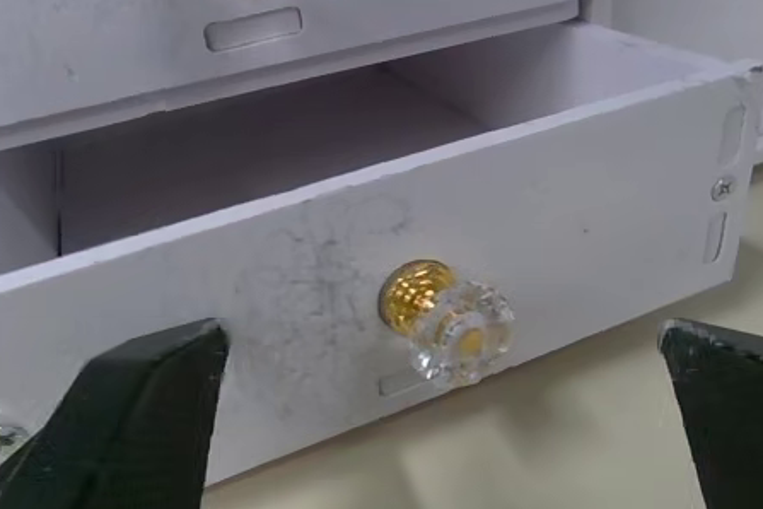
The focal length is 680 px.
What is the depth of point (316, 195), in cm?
10.1
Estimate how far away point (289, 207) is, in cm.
9.9
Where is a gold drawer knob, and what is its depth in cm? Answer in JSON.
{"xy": [454, 320], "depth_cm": 10.6}
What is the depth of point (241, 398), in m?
0.11
